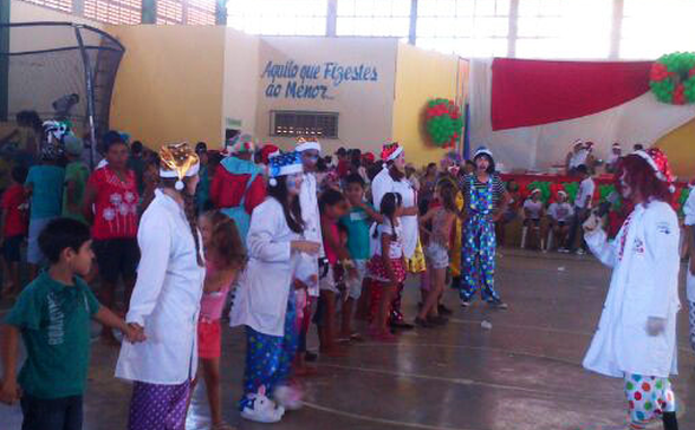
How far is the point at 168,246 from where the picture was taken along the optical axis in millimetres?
4726

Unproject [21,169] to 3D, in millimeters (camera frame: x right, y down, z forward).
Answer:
(-3570, -498, 10561)

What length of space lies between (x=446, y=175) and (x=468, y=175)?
3.34 ft

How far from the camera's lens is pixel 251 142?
30.7 ft

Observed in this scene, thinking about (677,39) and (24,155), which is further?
(677,39)

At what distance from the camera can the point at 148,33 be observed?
20133 millimetres

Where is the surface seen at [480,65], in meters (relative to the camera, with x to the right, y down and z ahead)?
(3.48, -3.91, 25.38)

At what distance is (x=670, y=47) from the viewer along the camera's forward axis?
28.9 metres

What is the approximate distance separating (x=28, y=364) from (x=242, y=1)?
29135 mm

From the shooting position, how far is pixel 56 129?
9938 millimetres

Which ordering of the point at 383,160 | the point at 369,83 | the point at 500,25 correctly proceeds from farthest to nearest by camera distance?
the point at 500,25
the point at 369,83
the point at 383,160

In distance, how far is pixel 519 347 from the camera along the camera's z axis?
30.7 feet

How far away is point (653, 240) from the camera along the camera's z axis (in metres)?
5.74

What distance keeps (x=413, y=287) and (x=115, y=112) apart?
31.3 feet

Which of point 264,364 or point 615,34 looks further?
point 615,34

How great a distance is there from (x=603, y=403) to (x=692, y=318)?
5.67ft

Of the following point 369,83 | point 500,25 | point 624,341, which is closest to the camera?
point 624,341

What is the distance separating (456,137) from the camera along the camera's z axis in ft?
76.3

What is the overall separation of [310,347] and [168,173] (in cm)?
421

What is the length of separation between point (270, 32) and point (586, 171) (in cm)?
1381

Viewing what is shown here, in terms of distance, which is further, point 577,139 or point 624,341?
point 577,139

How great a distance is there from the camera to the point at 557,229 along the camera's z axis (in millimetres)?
20833

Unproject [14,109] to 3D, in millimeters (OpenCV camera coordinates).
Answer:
(-4554, -1446, 13214)
